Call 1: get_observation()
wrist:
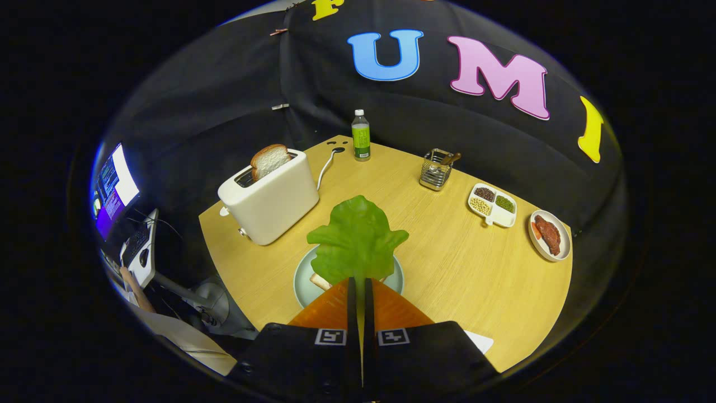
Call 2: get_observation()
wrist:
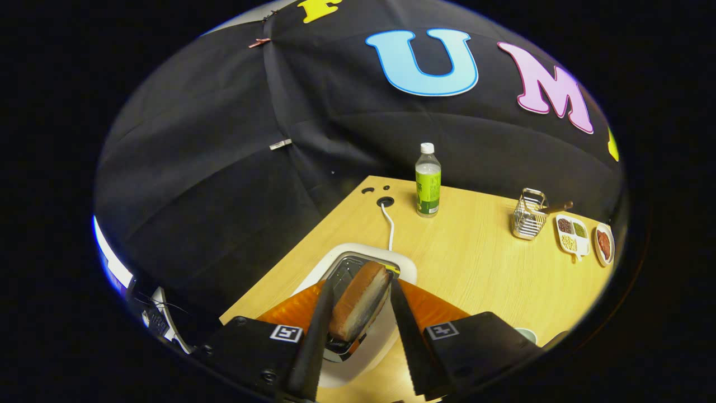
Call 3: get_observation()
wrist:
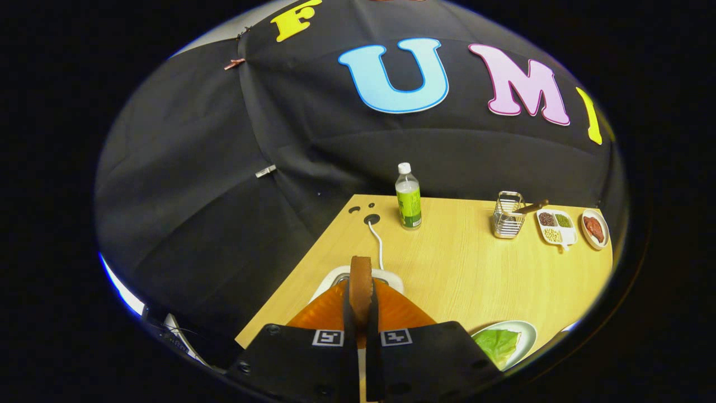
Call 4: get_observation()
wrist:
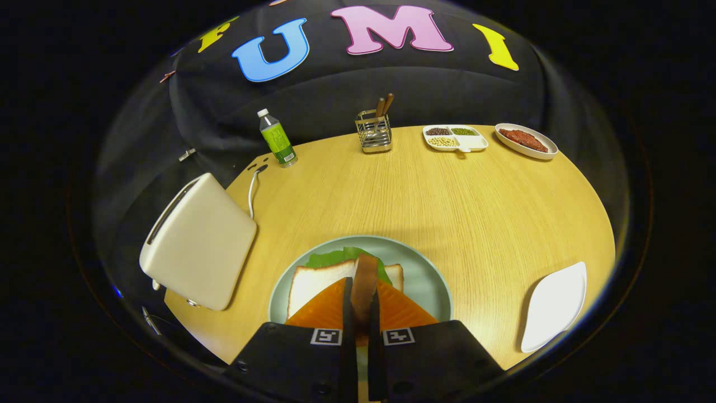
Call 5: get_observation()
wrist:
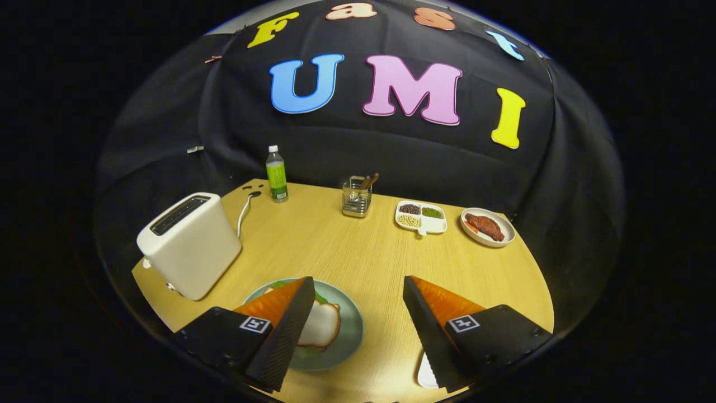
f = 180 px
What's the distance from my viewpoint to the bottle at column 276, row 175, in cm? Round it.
56 centimeters
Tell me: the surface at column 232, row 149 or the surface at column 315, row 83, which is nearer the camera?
the surface at column 315, row 83
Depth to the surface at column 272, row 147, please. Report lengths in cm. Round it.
51 centimeters
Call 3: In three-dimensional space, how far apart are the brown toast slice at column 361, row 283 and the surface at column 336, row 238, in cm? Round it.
49 centimeters
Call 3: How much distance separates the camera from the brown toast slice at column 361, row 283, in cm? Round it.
12 centimeters
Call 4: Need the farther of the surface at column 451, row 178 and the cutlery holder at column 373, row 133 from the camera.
the cutlery holder at column 373, row 133
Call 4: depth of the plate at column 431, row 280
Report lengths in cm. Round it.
18 centimeters
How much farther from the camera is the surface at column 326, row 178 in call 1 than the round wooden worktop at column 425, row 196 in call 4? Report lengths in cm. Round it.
31 centimeters
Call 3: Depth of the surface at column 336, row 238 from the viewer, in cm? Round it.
59 centimeters
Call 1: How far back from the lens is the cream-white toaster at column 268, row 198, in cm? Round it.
33 centimeters
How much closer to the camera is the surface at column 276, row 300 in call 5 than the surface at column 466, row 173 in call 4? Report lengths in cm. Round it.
21 centimeters
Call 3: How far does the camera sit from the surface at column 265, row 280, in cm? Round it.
71 centimeters
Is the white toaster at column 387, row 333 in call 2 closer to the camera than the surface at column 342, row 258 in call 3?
yes
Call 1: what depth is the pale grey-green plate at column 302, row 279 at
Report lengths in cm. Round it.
31 centimeters
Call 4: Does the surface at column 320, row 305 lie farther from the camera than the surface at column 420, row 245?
no
